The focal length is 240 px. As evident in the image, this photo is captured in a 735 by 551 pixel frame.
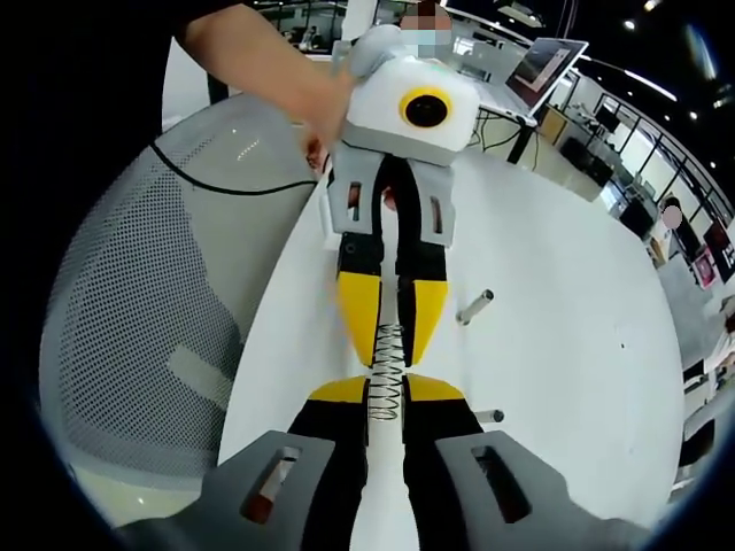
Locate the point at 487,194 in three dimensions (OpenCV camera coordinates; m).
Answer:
(0.206, -0.144, 0.410)

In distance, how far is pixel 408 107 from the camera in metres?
0.10

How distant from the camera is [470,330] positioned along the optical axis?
0.25m

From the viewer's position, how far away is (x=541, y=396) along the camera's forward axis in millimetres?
207

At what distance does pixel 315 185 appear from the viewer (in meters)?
0.35

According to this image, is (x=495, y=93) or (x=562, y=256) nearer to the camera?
(x=562, y=256)

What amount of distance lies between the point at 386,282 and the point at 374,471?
193 mm

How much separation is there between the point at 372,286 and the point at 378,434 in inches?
5.64

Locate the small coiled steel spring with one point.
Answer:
(387, 365)

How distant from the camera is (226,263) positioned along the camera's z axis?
21.5 cm

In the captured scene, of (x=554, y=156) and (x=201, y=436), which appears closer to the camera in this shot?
(x=201, y=436)

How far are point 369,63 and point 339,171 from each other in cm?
6.9

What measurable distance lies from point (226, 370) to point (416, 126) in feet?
0.88

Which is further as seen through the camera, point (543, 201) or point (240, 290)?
point (543, 201)

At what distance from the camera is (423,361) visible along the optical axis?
22.0 centimetres

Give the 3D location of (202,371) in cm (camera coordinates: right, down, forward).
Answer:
(-16.8, 9.6, 17.3)

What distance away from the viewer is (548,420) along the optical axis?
0.618 ft

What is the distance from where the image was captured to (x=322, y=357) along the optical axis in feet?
0.68
